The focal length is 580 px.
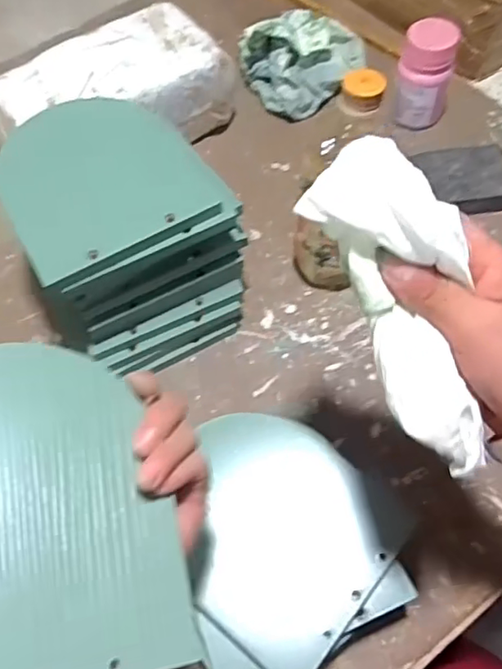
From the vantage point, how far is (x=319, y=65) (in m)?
0.714

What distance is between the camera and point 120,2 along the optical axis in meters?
0.841

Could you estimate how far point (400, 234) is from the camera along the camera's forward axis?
27.4 cm

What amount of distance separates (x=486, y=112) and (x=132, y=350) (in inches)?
20.01

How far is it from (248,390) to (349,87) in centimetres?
25.9

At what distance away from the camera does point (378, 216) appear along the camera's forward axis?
27.6 centimetres

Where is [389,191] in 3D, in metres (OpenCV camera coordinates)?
(0.065, -0.067, 0.281)

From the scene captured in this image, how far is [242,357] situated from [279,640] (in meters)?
0.255

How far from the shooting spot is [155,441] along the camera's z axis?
304 mm

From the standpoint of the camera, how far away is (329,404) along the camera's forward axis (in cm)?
51.3

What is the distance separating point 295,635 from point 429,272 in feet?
0.820

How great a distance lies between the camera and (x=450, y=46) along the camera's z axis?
2.040 feet

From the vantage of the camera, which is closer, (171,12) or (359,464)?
(359,464)

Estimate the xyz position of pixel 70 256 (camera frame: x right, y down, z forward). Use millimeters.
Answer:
(-132, -56, 423)

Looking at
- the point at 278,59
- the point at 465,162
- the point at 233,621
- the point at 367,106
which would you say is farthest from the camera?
the point at 278,59

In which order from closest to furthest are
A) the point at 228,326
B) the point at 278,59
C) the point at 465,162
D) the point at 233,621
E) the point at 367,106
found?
the point at 233,621
the point at 367,106
the point at 228,326
the point at 465,162
the point at 278,59

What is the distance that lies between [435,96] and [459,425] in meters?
0.509

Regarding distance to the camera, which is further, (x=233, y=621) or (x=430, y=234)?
(x=233, y=621)

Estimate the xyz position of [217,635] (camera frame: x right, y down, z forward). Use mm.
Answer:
(-23, 202, 376)

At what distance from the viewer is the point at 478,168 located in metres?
0.623

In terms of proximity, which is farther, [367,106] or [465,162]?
[465,162]

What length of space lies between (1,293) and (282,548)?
15.72 inches

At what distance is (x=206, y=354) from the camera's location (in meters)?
0.550
